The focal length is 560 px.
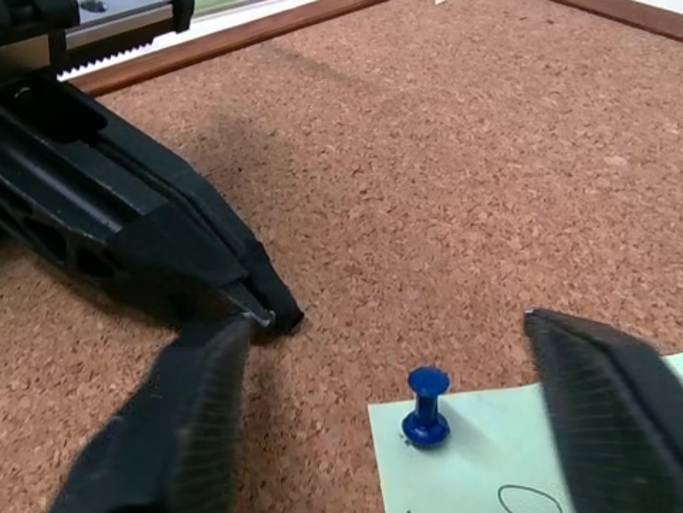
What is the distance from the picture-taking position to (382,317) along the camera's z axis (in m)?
0.119

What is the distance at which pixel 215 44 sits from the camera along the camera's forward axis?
0.227 meters

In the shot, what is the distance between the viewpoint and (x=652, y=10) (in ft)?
0.734

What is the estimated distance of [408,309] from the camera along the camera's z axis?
0.120 metres

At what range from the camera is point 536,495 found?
89 millimetres

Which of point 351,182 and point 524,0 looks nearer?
point 351,182

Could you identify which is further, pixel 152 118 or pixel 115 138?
pixel 152 118

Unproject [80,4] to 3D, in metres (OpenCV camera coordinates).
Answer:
(-0.063, -0.060, 0.134)

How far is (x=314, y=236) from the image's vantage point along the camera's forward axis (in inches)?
5.52

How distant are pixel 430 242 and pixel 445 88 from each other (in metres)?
0.078

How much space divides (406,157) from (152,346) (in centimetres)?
8.9

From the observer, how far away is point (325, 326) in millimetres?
118

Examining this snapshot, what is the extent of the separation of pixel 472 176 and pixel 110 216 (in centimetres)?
9.4

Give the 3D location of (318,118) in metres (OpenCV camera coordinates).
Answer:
(-0.007, -0.045, 0.183)

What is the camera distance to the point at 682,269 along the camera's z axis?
124 mm

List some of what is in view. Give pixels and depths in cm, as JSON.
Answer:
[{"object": "blue pushpin", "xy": [425, 404], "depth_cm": 9.1}]

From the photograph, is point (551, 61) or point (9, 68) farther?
point (551, 61)

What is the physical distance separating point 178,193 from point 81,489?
0.213 feet
